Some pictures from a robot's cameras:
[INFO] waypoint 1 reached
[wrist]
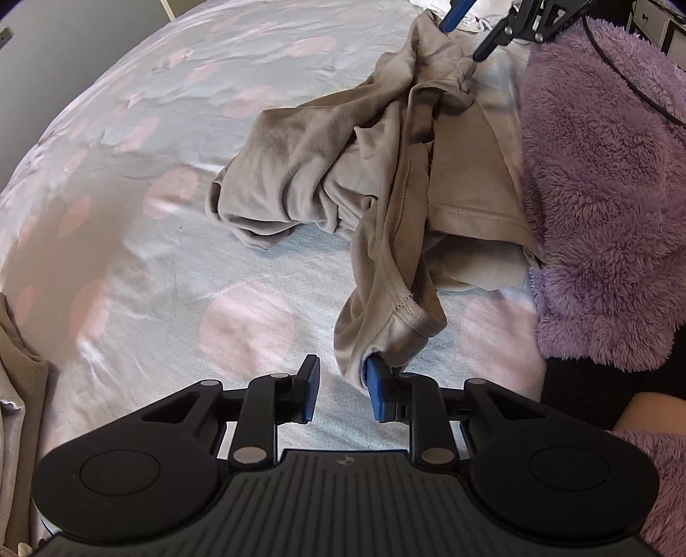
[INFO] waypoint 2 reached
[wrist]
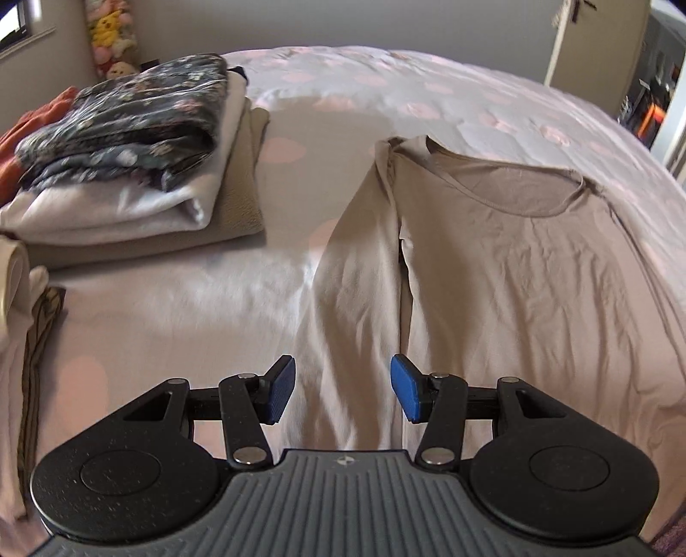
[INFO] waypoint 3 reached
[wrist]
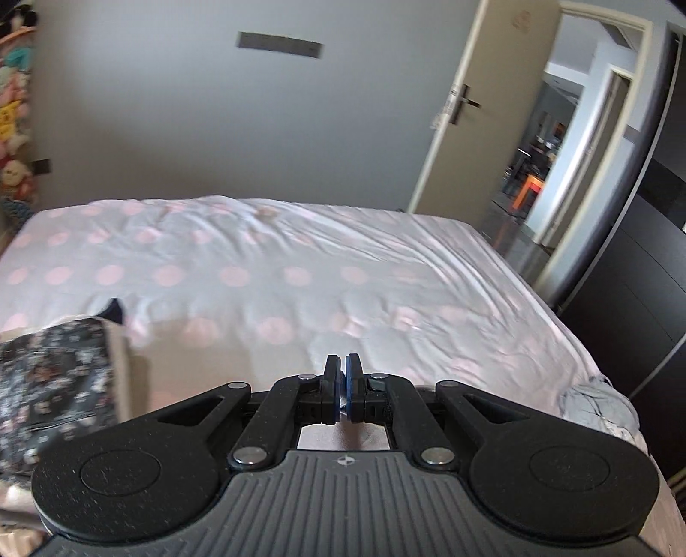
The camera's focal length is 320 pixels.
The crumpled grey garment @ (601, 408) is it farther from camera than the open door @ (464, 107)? no
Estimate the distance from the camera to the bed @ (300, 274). 0.767 metres
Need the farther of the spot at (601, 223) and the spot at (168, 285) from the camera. the spot at (601, 223)
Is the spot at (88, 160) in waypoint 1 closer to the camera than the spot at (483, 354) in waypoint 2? no
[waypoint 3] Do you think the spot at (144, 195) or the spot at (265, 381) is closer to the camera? the spot at (265, 381)
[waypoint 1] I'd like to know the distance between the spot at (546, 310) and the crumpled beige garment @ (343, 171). 0.152 metres
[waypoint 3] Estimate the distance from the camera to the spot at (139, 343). 0.488 metres
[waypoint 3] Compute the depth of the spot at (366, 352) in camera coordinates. 0.628 metres
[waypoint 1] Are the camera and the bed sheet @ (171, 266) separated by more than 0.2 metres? yes
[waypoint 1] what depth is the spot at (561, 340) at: 0.157 metres
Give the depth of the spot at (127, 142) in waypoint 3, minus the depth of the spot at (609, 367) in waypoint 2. 1.050 metres
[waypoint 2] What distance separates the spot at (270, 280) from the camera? 0.261 metres
